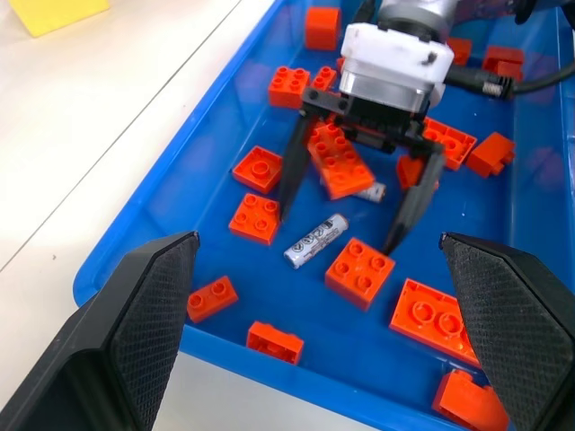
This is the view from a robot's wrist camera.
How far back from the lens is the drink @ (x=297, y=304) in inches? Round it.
not in this picture
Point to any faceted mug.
not in this picture
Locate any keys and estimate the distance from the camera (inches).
not in the image
